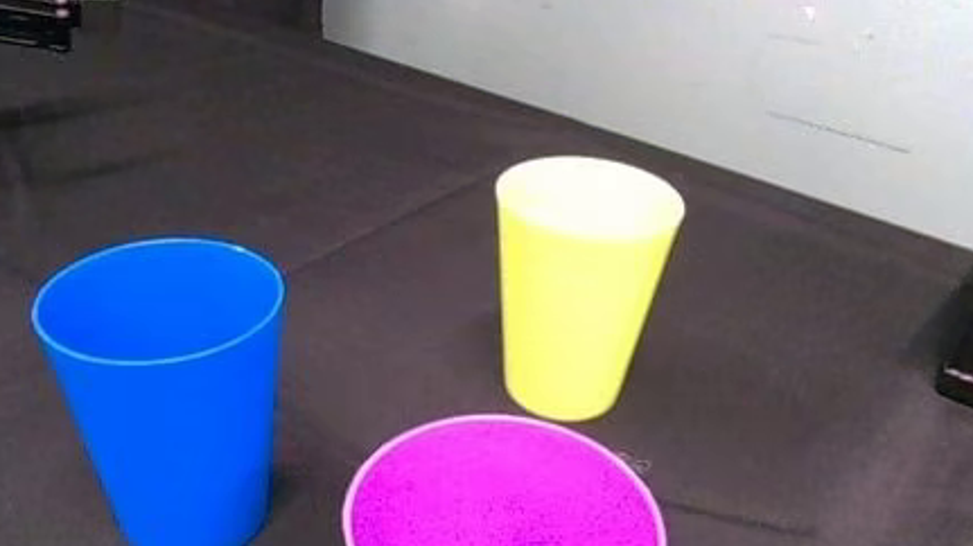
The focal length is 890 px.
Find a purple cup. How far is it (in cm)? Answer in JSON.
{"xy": [506, 542], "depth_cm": 21.8}
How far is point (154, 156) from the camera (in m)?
0.51
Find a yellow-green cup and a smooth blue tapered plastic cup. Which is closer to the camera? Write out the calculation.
Yellow-green cup: at (576, 355), depth ~ 30.9 cm
Smooth blue tapered plastic cup: at (161, 332), depth ~ 27.0 cm
Depths: 27.0 < 30.9
Closer: smooth blue tapered plastic cup
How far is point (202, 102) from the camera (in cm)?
57.9
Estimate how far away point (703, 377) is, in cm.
35.9
